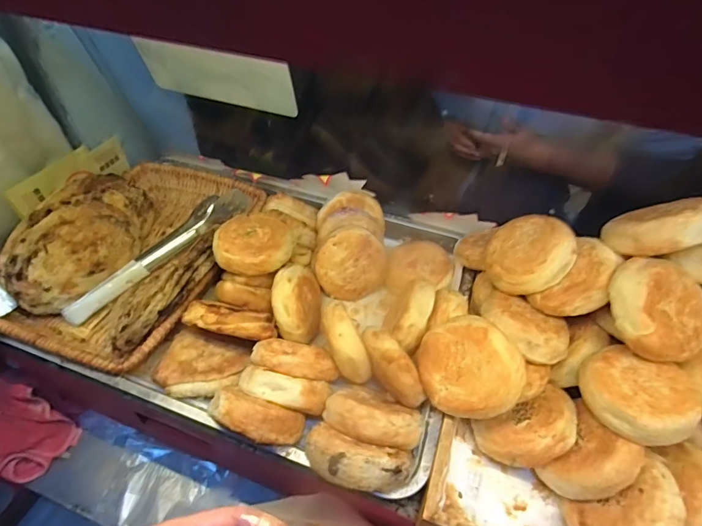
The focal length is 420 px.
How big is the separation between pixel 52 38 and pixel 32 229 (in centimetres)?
32.6

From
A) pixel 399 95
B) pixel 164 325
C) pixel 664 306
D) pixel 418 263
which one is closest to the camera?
pixel 664 306

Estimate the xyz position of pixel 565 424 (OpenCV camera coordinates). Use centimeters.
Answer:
(21.1, 15.8, 40.7)

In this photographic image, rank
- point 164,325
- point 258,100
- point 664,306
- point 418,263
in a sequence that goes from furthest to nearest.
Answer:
point 418,263 > point 258,100 > point 164,325 > point 664,306

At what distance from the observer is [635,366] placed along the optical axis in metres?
0.406

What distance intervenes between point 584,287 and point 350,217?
0.310 m

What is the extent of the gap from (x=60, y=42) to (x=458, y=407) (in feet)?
2.597

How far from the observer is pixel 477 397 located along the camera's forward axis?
0.402m

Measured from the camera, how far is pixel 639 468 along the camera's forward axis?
37.1 cm

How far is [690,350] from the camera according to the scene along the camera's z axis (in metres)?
0.385

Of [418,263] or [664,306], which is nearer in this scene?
[664,306]

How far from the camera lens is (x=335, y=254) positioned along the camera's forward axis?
0.576 m

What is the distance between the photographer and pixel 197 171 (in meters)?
0.714

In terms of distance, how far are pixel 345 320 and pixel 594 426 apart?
0.879ft

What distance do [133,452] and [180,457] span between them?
0.210 feet

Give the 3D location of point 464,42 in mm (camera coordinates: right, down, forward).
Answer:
(175, -342, 643)

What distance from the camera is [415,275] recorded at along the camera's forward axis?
23.71 inches

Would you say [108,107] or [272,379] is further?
[108,107]

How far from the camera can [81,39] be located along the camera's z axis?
26.28 inches

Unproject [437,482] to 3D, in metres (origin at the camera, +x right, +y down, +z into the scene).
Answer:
(0.081, 0.206, 0.391)

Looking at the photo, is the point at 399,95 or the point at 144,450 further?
the point at 399,95

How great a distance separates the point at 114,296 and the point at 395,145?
0.485 m

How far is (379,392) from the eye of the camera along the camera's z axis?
48.5cm
